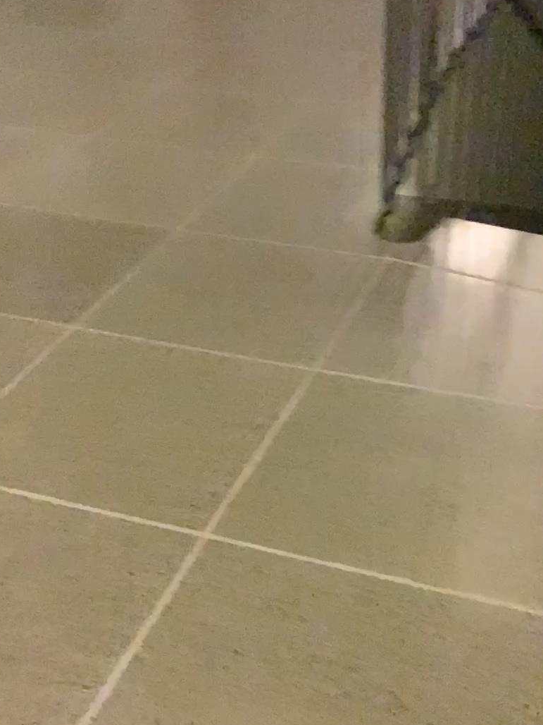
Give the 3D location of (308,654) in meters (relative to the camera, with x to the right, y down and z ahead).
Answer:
(0.06, 0.51, 1.96)

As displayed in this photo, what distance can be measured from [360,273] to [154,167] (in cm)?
109

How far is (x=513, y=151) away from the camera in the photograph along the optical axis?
4061mm

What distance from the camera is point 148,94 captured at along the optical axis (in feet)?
15.3

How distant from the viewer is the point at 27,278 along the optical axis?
3.25 metres

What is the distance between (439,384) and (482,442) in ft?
0.82

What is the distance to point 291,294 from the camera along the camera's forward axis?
3.12 meters

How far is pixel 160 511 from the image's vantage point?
2312mm

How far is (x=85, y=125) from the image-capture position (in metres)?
4.36

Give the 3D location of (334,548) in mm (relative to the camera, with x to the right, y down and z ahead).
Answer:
(122, 362, 2199)

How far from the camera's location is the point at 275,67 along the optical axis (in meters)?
4.93

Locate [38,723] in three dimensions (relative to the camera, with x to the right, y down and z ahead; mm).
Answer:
(-380, 587, 1835)

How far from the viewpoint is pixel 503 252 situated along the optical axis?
130 inches

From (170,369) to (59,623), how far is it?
89 cm

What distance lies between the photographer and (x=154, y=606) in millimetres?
2065
